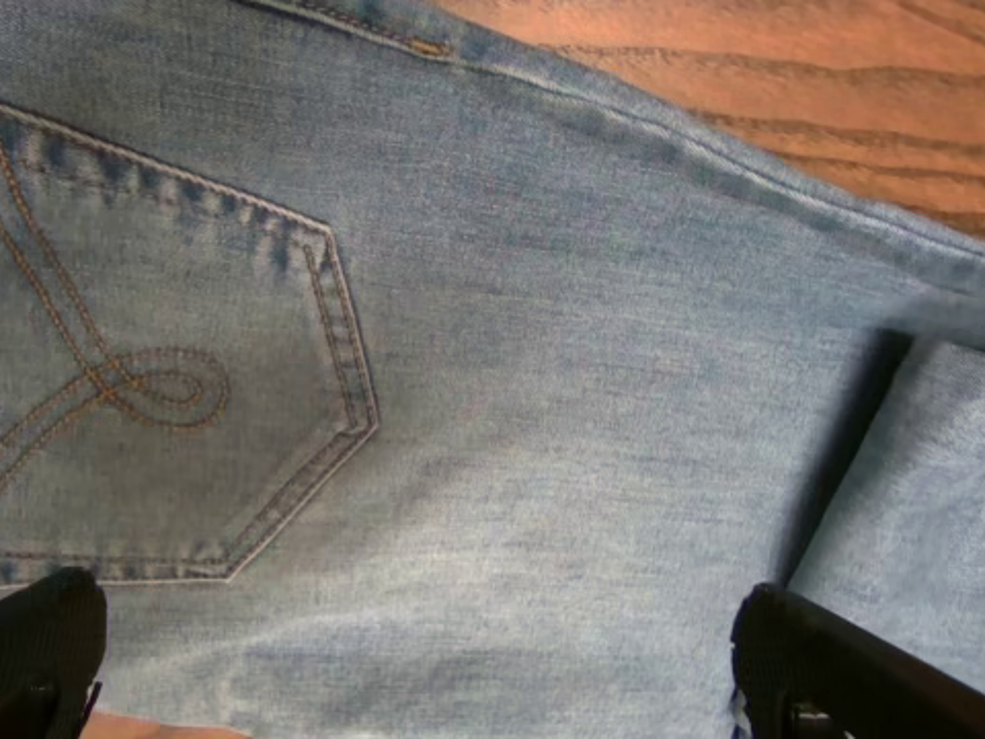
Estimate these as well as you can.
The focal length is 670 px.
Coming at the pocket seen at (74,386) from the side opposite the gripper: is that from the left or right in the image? left
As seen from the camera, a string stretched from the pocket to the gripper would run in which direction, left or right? right
